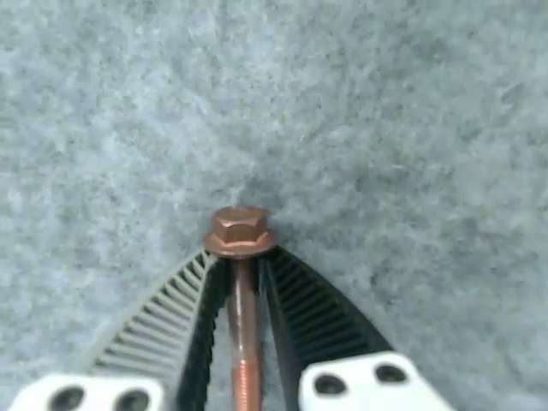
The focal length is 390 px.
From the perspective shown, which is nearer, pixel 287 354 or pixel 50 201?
pixel 287 354

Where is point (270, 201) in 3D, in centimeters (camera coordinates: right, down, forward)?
(-0.1, -0.1, 12.4)

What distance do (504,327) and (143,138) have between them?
0.452ft

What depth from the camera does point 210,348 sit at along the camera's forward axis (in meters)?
0.099

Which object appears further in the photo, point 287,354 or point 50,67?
point 50,67

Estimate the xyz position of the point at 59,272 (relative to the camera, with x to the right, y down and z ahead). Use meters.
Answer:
(-0.068, 0.021, 0.122)

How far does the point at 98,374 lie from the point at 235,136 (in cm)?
7.4

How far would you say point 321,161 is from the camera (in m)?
0.124

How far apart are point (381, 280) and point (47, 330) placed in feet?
0.361

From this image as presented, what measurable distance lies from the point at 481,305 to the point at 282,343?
0.082 m

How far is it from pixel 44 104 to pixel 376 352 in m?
0.114

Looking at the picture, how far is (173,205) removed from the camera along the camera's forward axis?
122mm

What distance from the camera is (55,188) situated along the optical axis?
0.389 feet

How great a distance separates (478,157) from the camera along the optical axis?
127 mm

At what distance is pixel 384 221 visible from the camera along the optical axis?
128mm

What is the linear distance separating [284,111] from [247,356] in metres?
0.079

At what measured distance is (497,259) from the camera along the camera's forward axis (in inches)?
5.22

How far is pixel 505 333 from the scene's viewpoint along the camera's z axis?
0.448ft

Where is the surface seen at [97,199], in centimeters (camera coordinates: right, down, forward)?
(-5.5, -0.2, 12.0)

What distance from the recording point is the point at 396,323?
133 millimetres

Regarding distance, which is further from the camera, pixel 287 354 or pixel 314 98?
pixel 314 98
